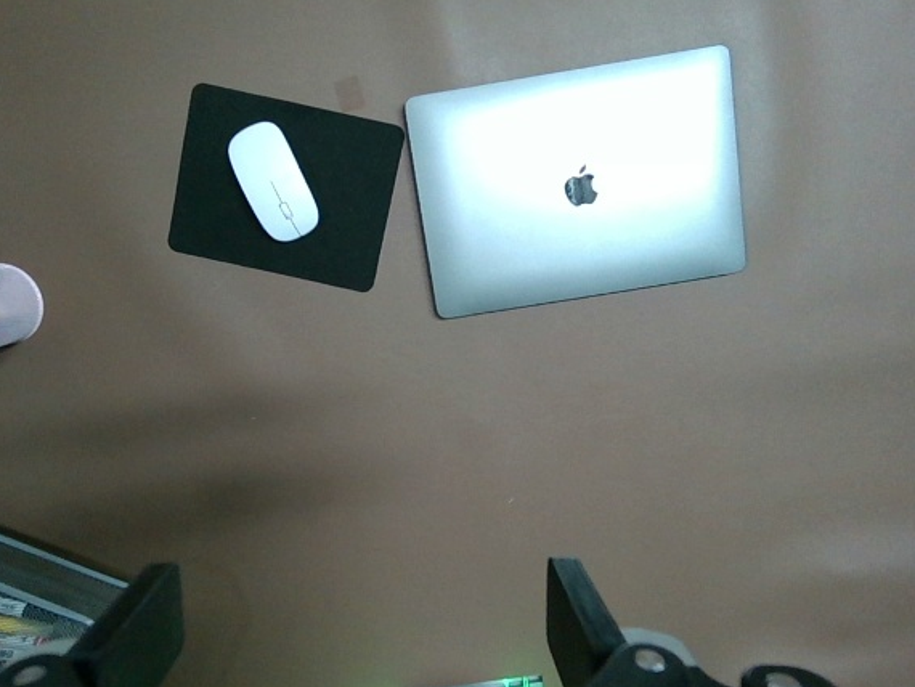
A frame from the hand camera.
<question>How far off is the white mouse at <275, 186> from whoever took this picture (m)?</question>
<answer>0.578 m, roughly.</answer>
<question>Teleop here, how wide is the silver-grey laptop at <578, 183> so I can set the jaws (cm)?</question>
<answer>It's about 20.8 cm across.</answer>
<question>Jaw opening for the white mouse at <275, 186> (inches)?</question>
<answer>Maybe 2.1 in.</answer>
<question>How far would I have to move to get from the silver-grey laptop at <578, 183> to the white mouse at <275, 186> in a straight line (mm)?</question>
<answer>Somewhere around 286 mm.</answer>
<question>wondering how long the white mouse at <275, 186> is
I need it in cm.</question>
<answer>11.2 cm, roughly.</answer>
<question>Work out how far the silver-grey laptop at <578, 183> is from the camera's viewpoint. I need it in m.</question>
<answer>Roughly 0.589 m from the viewpoint.</answer>
